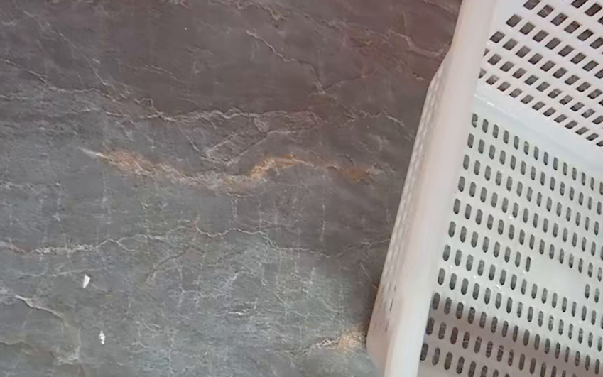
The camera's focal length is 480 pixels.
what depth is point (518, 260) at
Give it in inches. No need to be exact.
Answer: 13 in, roughly.
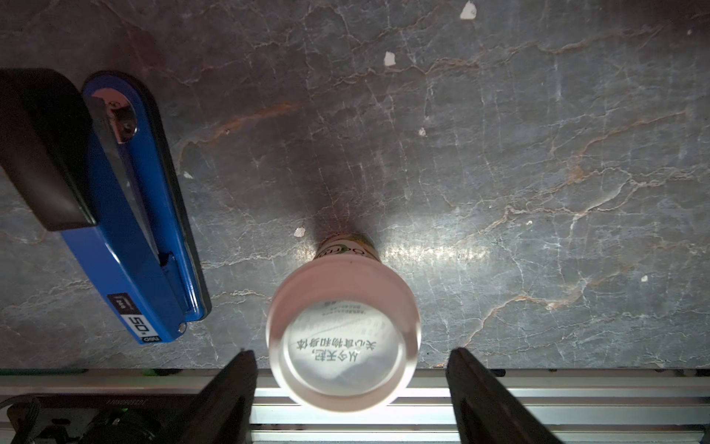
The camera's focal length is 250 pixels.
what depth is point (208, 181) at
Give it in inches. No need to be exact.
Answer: 6 in, roughly.
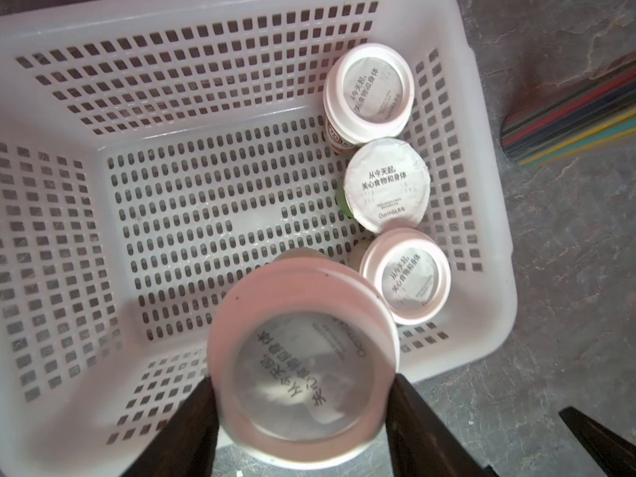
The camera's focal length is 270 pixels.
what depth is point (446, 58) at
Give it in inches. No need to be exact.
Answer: 8 in, roughly.
